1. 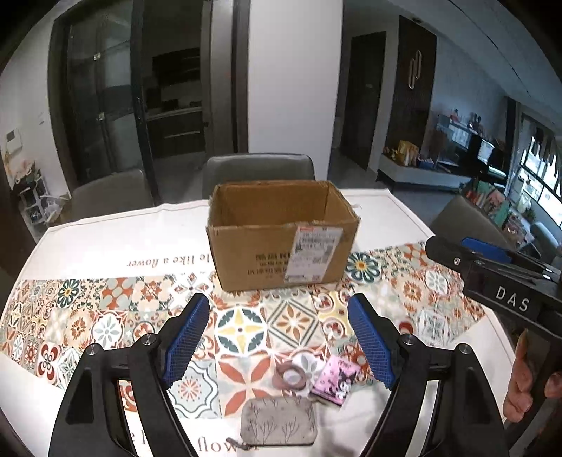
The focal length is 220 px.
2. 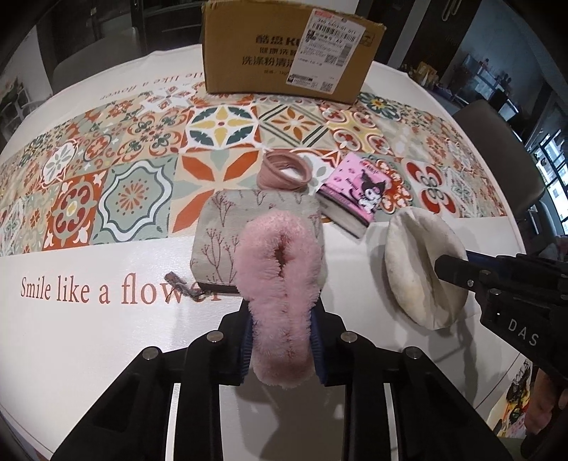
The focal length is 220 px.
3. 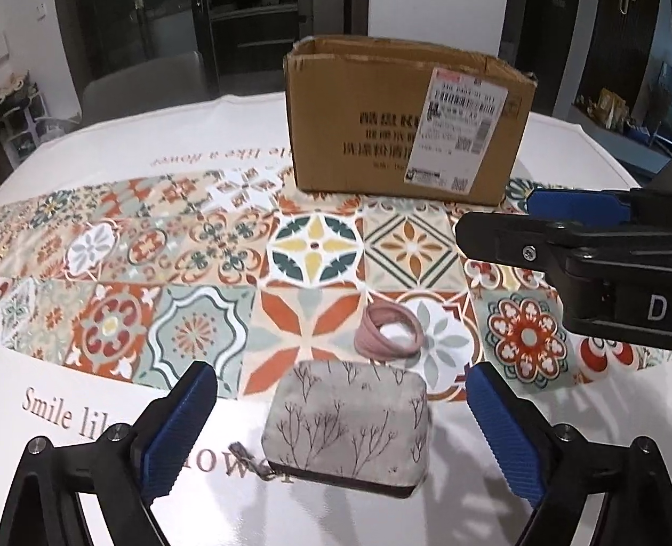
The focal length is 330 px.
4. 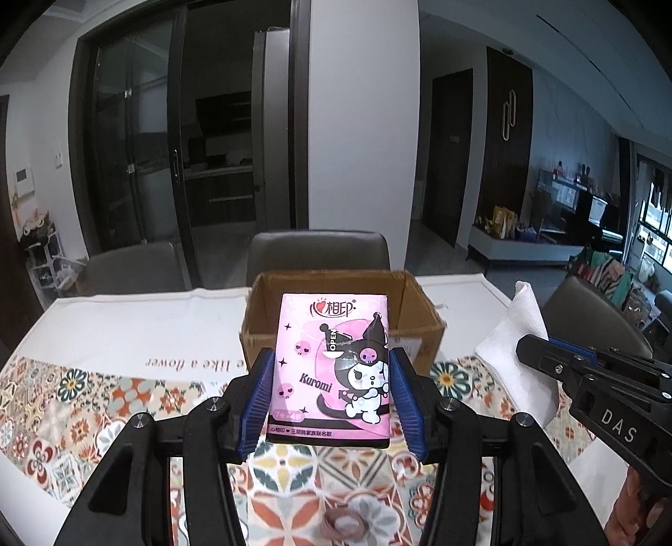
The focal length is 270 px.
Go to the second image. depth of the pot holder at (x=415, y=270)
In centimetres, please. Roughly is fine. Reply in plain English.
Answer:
The range from the camera to the pot holder at (x=415, y=270) is 14 cm.
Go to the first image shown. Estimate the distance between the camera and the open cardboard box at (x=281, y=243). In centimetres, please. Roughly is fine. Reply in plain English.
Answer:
In camera coordinates, the open cardboard box at (x=281, y=243) has a depth of 32 cm.
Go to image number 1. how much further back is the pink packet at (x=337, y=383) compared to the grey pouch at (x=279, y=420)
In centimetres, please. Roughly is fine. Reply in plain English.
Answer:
From the camera, the pink packet at (x=337, y=383) is more distant than the grey pouch at (x=279, y=420) by 3 cm.
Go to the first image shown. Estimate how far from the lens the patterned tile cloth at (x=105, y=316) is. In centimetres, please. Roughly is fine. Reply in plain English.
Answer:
Along the camera's viewing axis, the patterned tile cloth at (x=105, y=316) is 31 cm out.
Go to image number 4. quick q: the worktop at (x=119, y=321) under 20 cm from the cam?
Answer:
No
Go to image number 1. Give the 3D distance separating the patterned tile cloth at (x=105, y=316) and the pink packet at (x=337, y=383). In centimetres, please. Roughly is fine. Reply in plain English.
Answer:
The pink packet at (x=337, y=383) lies at a distance from the patterned tile cloth at (x=105, y=316) of about 43 cm.
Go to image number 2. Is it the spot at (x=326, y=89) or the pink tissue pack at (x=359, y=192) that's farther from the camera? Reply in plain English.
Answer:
Of the spot at (x=326, y=89) and the pink tissue pack at (x=359, y=192), the more distant from the viewpoint is the spot at (x=326, y=89).
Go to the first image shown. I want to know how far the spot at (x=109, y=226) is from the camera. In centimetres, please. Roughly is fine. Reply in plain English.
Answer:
The spot at (x=109, y=226) has a depth from the camera of 53 cm.
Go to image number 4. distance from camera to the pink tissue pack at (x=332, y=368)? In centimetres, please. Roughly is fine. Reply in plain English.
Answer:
The pink tissue pack at (x=332, y=368) sits 10 cm from the camera.
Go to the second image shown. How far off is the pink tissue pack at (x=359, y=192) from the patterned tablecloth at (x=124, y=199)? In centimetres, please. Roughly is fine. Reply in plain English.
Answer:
In the real scene, the patterned tablecloth at (x=124, y=199) and the pink tissue pack at (x=359, y=192) are separated by 22 cm, point to point.
